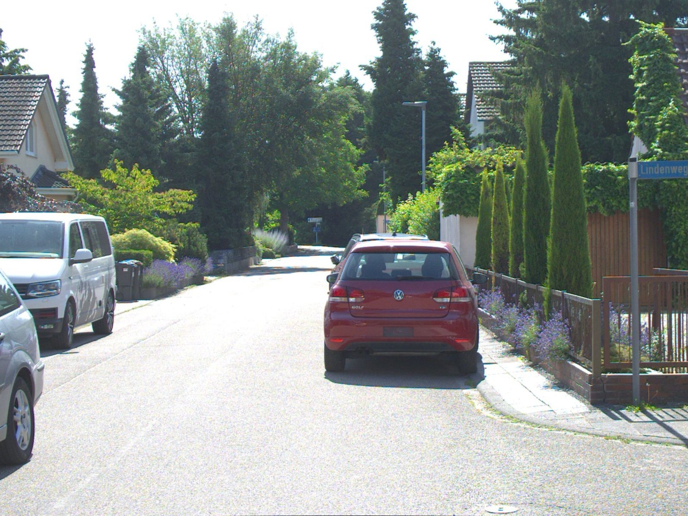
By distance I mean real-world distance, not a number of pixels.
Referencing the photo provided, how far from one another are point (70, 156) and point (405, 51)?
21.4m

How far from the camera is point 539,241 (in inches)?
709

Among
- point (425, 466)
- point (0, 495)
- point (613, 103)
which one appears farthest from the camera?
point (613, 103)

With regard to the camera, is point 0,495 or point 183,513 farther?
point 0,495

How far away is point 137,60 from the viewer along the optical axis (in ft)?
219

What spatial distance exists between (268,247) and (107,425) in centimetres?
6373

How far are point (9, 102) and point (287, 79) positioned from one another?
20.3 m

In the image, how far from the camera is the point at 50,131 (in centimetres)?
4797

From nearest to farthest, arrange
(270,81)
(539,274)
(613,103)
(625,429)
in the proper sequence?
(625,429), (539,274), (613,103), (270,81)

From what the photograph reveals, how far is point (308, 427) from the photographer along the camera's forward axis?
1201 centimetres

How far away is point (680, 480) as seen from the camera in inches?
371

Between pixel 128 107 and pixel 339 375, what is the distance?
1761 inches

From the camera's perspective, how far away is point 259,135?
6488 cm

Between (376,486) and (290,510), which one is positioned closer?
(290,510)

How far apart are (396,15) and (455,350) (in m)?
53.2

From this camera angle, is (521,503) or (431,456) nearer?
(521,503)

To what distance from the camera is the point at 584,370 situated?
14.2 m

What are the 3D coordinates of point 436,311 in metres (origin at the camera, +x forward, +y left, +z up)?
(16.03, -1.01, -0.58)

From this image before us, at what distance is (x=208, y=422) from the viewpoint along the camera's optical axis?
12134mm

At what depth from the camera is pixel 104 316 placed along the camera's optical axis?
22283 millimetres

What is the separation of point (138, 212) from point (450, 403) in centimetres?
3479

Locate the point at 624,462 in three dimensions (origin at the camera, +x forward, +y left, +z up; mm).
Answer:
(10238, -1945, -1408)

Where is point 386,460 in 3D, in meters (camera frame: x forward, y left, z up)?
(10.34, -0.30, -1.41)
